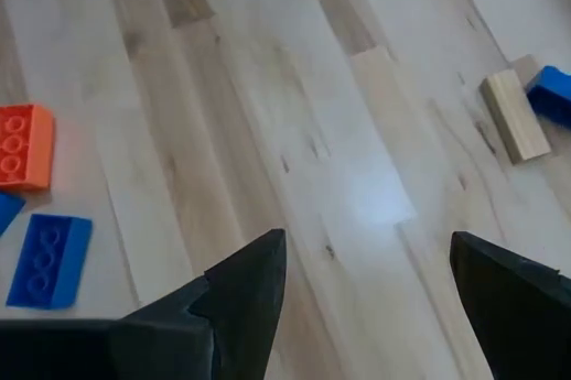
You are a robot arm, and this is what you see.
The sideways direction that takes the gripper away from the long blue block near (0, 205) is right.
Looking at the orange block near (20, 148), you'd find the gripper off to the right in this shot.
